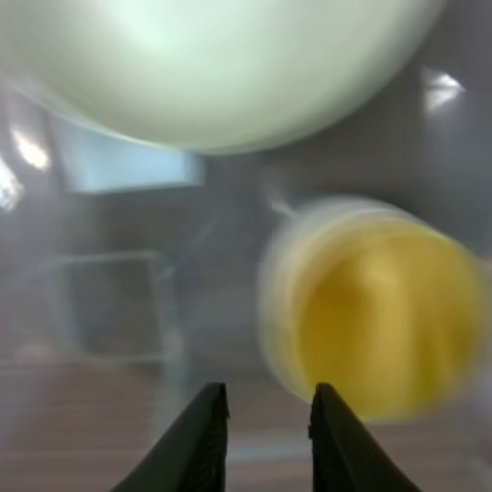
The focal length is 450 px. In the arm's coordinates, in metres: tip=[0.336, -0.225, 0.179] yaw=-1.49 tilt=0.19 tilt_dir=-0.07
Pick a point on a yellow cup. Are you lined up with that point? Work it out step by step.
Yellow cup: pixel (376, 294)
Where the gripper would land: (262, 220)
Offset right in the image ≈ 0.038 m
Offset up in the image ≈ 0.002 m
Image right, in the arm's axes = (cos(yaw), sin(yaw)) = (cos(-1.49), sin(-1.49)) = (0.081, -0.997)
Image up, in the arm's axes = (-sin(yaw), cos(yaw)) = (0.997, 0.081)
Move = offset right · image right + offset up · image up = 0.038 · (0.081, -0.997) + 0.002 · (0.997, 0.081) = (0.005, -0.038) m
New position = tip + move = (0.336, -0.225) + (0.005, -0.038) = (0.341, -0.263) m
Length of the move = √(0.005² + (-0.038)²) = 0.038 m
Lined up (within 0.02 m)? 0.038 ≥ 0.02, so no
